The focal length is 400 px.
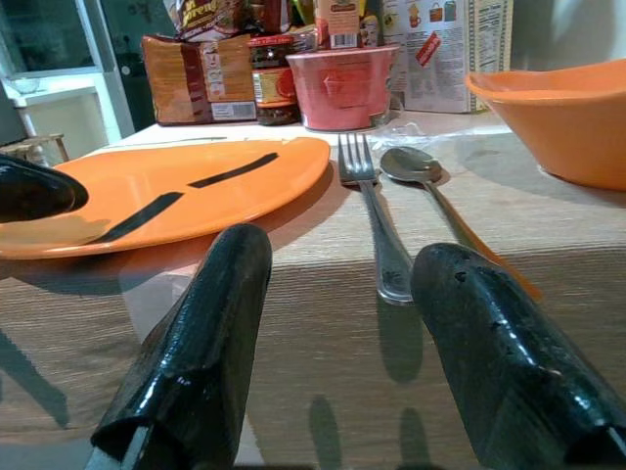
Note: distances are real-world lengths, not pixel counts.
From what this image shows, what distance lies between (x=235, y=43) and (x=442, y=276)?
54.6 centimetres

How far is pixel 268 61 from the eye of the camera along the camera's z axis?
1.668ft

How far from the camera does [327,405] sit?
0.23 meters

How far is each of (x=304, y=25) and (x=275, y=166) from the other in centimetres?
36.4

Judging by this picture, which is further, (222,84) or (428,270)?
(222,84)

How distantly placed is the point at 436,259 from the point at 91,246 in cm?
16.5

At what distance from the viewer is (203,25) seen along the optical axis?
1.792 feet

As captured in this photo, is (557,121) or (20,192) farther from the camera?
(557,121)

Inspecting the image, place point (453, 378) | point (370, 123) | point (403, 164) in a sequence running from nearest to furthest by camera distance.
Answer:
1. point (453, 378)
2. point (403, 164)
3. point (370, 123)

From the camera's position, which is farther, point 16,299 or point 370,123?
point 370,123

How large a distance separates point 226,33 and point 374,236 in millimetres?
475

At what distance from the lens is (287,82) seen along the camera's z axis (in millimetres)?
521

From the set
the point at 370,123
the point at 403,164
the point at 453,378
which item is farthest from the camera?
the point at 370,123

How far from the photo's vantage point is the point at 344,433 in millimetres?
243

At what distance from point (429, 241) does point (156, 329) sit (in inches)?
5.96

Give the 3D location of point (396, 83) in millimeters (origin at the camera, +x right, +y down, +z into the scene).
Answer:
(117, -206, 550)

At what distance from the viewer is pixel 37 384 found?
20.2 cm

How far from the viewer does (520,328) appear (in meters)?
0.06

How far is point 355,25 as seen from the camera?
1.466 feet

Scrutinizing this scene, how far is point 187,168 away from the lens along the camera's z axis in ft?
1.08

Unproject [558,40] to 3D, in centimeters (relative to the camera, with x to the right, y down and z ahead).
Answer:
(30.7, -23.8, 49.2)

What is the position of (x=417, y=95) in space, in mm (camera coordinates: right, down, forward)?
(141, -184, 534)

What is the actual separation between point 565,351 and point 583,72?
341mm
